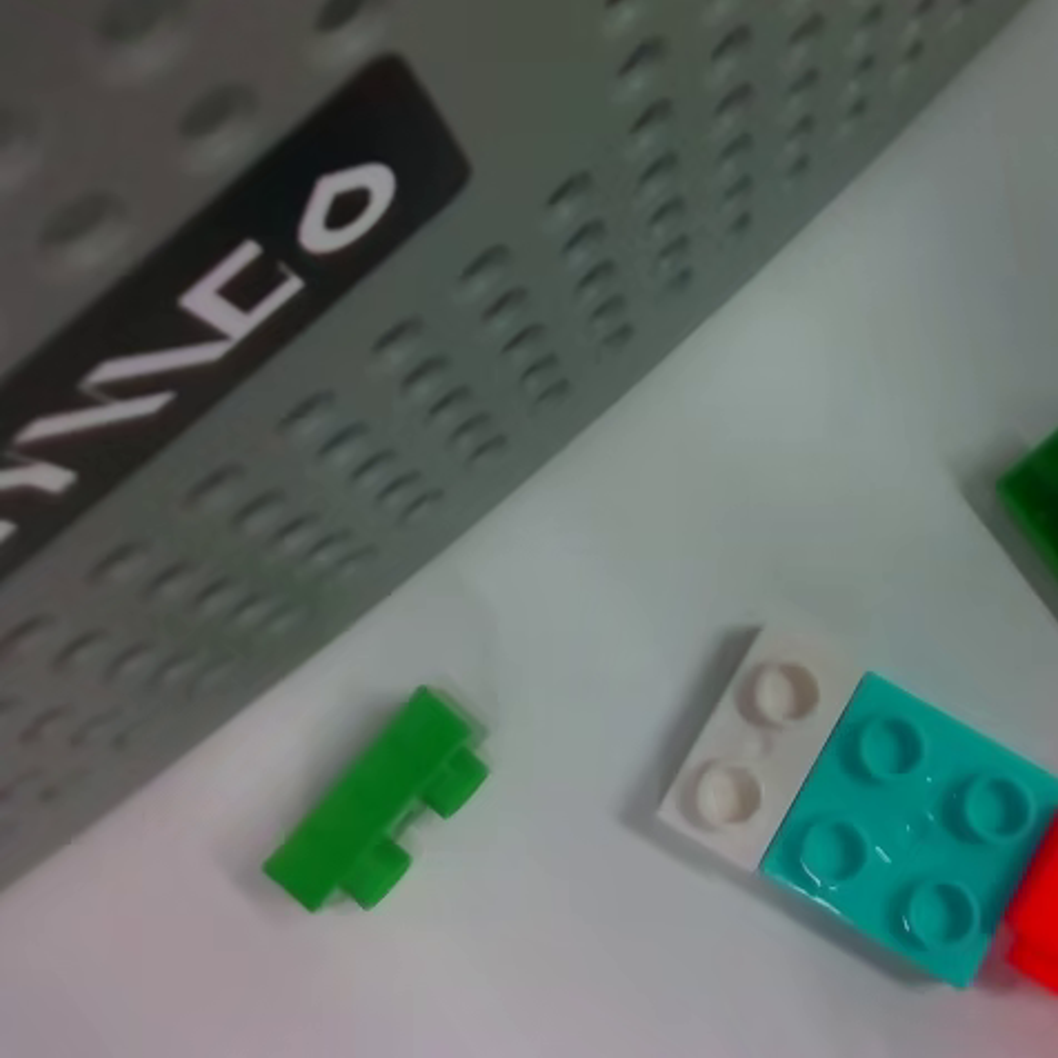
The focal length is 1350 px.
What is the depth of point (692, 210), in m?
0.16
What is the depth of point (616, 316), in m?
0.17
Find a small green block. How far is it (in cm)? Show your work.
Pixel: (374, 799)
Edge pixels: (303, 904), (465, 715)
Size in the image = sqrt((465 - 303)^2 + (904 - 715)^2) = 249 px
Real size ≈ 3.2 cm
Depth = focal length * real size / size in the image = 1350 * 3.2 / 249 = 17.3 cm
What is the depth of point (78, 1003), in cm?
18.8
